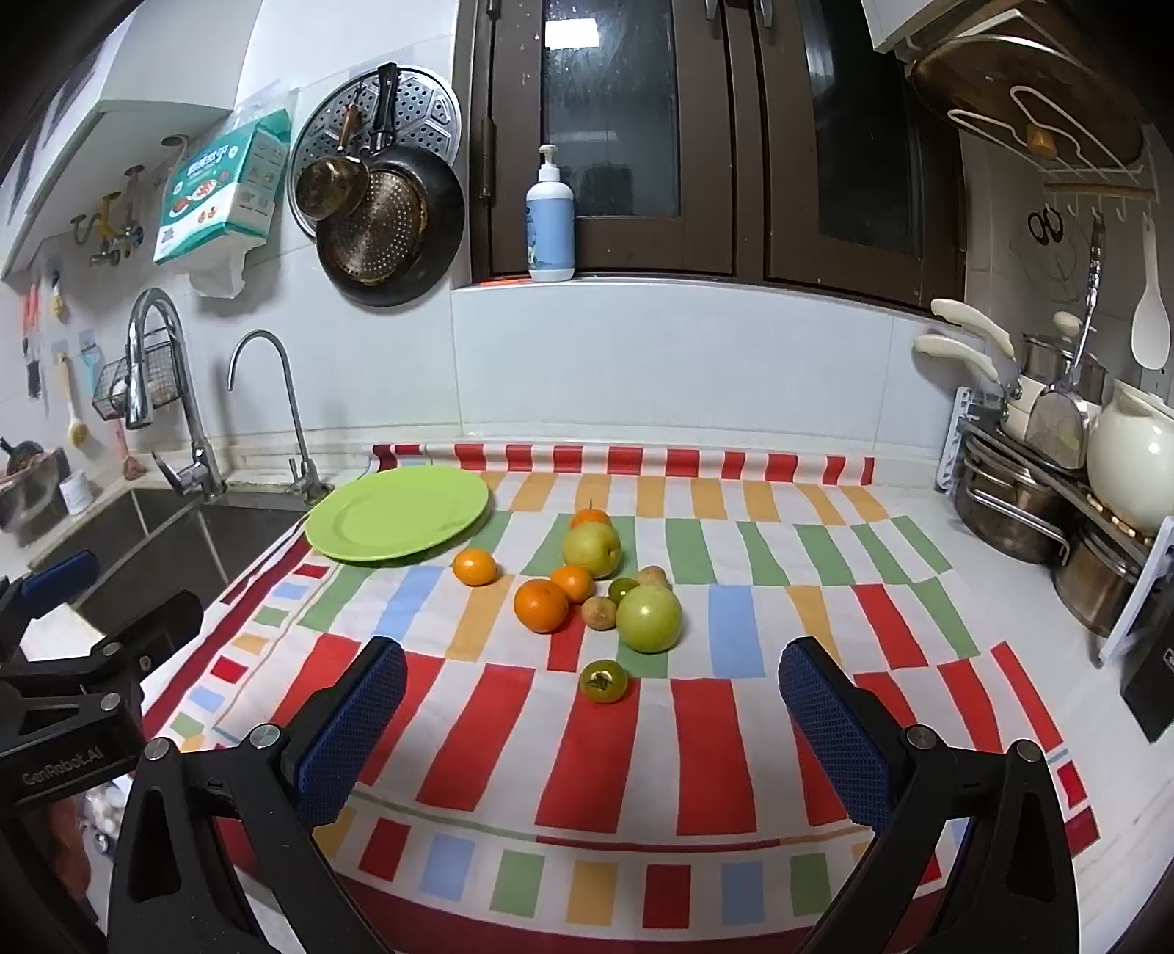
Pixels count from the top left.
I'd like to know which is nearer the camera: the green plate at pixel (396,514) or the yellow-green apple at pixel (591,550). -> The yellow-green apple.
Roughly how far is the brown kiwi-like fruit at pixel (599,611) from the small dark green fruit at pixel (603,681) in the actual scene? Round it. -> 3 inches.
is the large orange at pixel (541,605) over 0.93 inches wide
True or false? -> True.
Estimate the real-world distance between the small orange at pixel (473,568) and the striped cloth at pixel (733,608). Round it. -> 9 inches.
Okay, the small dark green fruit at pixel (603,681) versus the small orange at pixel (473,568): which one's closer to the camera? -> The small dark green fruit.
